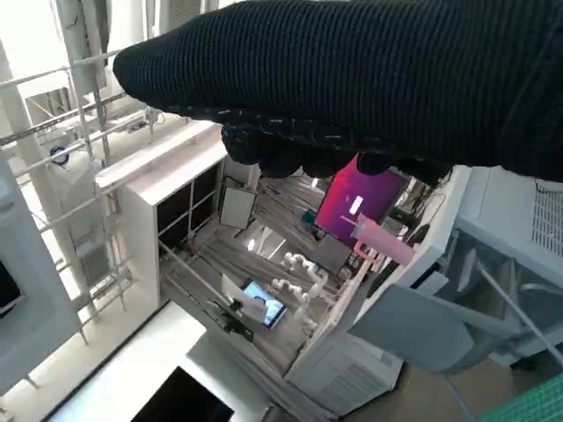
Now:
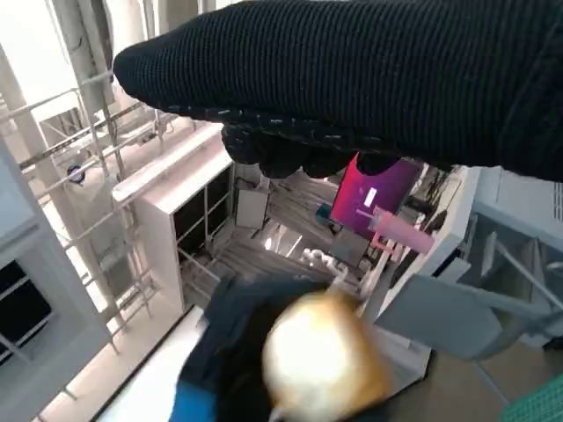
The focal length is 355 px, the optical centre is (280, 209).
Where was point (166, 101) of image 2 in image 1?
on the gripper
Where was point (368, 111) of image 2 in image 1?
on the gripper
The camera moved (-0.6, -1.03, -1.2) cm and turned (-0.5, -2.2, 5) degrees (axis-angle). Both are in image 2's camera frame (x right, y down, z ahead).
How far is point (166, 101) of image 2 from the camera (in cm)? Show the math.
Match in image 1: it moves with the camera, so can't triangulate
Depth ≈ 8.5 cm
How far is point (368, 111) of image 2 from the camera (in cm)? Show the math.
Match in image 1: it moves with the camera, so can't triangulate
Depth ≈ 6.7 cm
